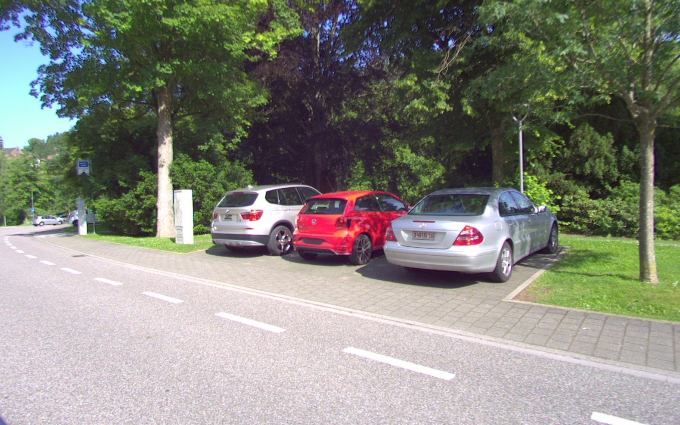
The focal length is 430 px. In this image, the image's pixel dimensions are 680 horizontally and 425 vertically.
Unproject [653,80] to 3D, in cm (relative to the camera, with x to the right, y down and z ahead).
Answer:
(435, -179, 611)

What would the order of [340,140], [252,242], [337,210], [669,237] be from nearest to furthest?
[337,210], [252,242], [669,237], [340,140]

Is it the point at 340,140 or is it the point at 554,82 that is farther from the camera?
the point at 340,140

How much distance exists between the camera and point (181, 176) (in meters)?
17.4

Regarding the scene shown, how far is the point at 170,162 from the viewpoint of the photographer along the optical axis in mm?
17261

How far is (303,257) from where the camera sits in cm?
933

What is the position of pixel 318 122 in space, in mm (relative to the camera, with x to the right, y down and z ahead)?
(-1700, -6840, 33268)

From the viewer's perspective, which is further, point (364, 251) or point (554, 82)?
point (364, 251)

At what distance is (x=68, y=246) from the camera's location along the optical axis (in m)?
14.9

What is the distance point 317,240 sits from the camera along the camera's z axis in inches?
335

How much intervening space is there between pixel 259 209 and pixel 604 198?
52.4 ft

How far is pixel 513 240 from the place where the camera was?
6965 mm

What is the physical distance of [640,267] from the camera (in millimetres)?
7265

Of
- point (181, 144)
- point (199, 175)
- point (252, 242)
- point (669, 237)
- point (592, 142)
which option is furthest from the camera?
point (181, 144)

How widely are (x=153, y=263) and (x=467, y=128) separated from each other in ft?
40.4

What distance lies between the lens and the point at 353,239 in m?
8.32

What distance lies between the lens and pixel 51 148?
1284 inches

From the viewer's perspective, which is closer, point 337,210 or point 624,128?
point 337,210

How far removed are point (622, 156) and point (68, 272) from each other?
19.5 m

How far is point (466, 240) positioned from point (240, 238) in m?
5.39

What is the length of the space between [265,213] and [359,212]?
7.95 ft

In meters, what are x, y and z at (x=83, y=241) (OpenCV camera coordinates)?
(-10.39, 1.16, 17.01)

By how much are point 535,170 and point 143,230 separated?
678 inches
